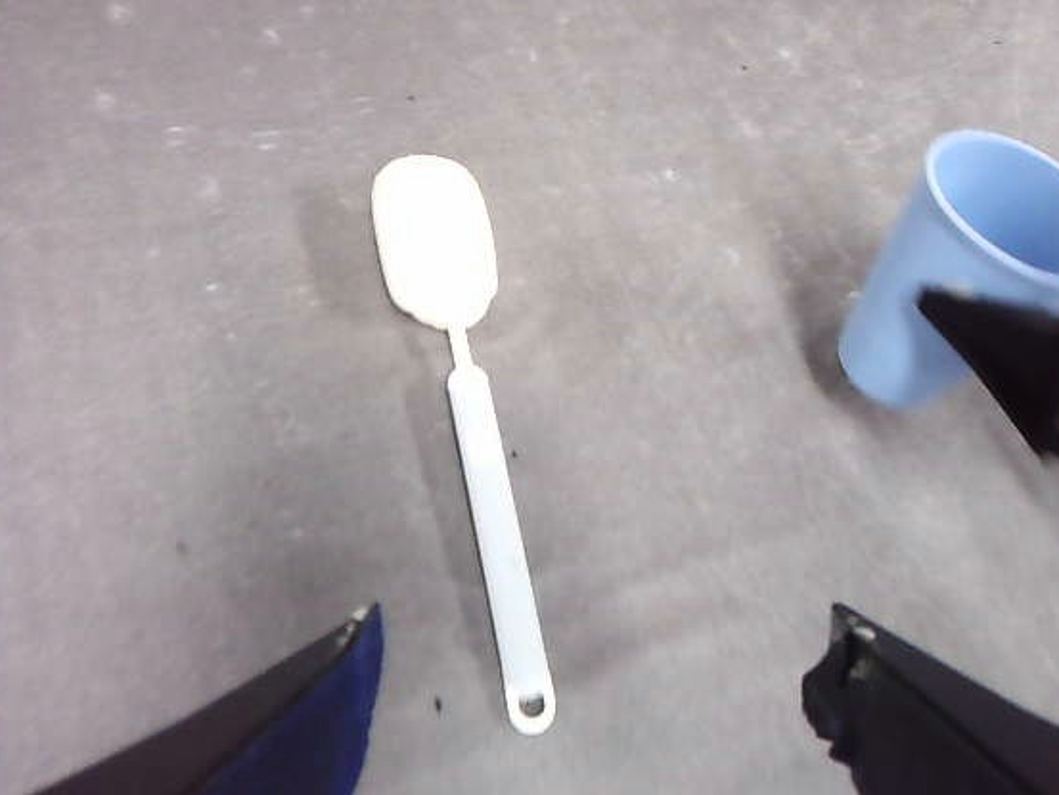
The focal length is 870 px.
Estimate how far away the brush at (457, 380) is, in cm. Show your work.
Actual size ≈ 26.9 cm
Edge pixels: (420, 156), (515, 728)
Size in the image = √((515 − 420)² + (728 − 156)²) = 580 px
Distance = focal length × actual size / size in the image = 870 × 26.9 / 580 = 40.4 cm
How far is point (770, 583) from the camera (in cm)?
41.0
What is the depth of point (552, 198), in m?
0.50
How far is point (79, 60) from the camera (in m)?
0.47
